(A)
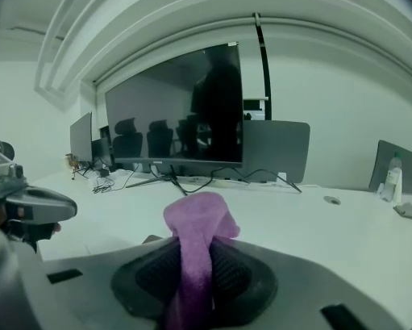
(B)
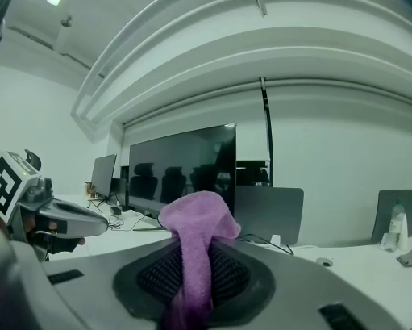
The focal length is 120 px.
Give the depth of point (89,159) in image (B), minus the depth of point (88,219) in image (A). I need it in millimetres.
1301 millimeters

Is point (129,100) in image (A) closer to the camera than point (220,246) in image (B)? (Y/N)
N

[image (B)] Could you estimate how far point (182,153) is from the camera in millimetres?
473 millimeters

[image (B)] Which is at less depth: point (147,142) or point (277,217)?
point (277,217)

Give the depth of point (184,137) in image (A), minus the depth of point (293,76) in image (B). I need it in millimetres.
-295 millimeters

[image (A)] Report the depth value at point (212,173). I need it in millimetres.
531 millimeters

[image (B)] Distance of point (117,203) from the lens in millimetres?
867 millimeters

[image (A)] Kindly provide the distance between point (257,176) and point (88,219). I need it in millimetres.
613 millimeters

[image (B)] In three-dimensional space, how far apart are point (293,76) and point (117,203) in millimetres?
1702 millimeters

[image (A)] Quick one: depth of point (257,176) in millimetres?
476 millimeters

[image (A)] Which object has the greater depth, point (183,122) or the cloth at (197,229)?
point (183,122)

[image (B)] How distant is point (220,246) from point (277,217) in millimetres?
460 millimeters

